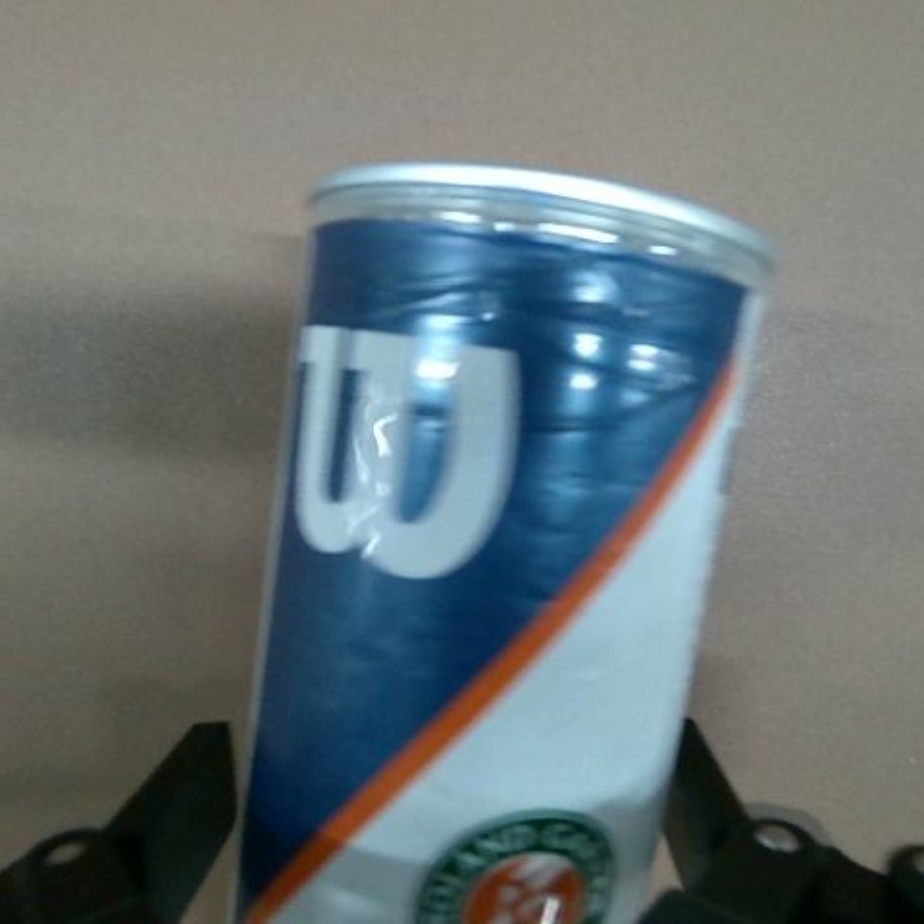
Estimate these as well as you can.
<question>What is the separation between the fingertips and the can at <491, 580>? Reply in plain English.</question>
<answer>Measured at the fingertips, my distance to the can at <491, 580> is 87 mm.</answer>
